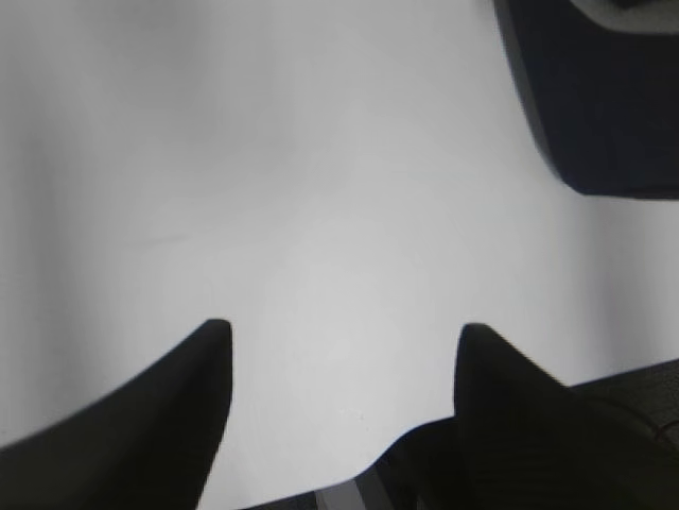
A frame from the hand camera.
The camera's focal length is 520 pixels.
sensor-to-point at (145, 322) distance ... 34.3 centimetres
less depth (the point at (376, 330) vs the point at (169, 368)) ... the point at (169, 368)
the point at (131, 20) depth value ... 33.0 centimetres
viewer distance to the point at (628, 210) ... 36.4 centimetres
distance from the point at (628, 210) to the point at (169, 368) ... 35.9 centimetres
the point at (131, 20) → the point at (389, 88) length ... 16.9 centimetres
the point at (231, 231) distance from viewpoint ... 34.5 centimetres
